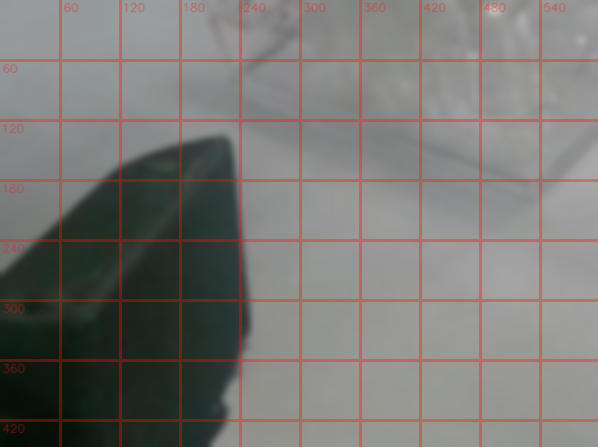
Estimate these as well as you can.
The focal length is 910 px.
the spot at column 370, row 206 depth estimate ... 0.307 m
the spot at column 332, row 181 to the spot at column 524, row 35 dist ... 0.095 m
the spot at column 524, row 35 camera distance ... 0.252 m
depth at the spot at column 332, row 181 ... 0.322 m
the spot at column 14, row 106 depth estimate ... 0.414 m
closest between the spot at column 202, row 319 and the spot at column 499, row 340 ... the spot at column 202, row 319
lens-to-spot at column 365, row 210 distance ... 0.306 m
